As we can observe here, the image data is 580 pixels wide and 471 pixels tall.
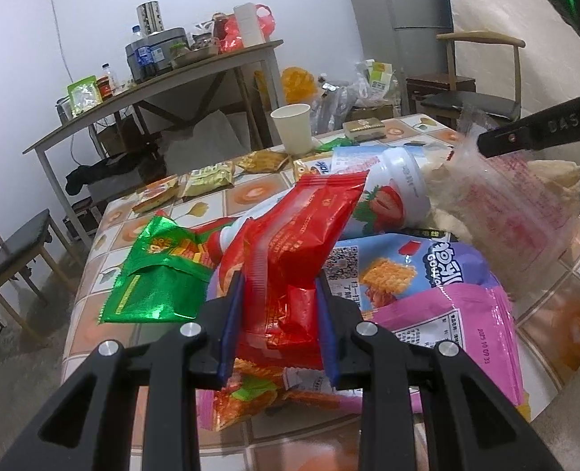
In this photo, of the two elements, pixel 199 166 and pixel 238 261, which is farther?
pixel 199 166

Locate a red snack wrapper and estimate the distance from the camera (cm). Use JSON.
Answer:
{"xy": [301, 231], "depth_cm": 11.8}

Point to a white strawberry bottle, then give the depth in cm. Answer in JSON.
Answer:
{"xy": [395, 195], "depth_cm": 18.1}

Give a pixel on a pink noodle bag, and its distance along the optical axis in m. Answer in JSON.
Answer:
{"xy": [485, 333], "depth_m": 0.120}

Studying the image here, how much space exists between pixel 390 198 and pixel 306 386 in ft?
0.439

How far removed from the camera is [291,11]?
164.1 cm

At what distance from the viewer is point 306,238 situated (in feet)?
0.378

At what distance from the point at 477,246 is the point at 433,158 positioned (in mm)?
103

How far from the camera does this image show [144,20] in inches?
28.32

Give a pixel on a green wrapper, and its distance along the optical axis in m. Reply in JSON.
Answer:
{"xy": [158, 276], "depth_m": 0.215}

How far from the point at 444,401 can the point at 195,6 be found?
2437mm

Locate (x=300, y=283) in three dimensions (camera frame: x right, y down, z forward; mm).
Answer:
(5, 20, 115)

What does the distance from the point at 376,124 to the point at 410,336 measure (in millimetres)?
441

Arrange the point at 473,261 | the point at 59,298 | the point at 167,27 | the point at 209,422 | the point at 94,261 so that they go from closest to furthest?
the point at 209,422
the point at 473,261
the point at 94,261
the point at 59,298
the point at 167,27

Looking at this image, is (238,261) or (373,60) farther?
(373,60)

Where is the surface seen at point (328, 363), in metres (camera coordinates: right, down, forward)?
(0.012, 0.041, 0.081)

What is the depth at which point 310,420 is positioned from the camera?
0.141 meters

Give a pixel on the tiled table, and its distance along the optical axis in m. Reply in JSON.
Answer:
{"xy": [117, 213], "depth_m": 0.476}

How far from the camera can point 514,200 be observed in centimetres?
15.5

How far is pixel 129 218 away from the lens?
17.33 inches

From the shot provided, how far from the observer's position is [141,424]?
0.473 ft

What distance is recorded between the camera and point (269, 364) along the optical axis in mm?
112
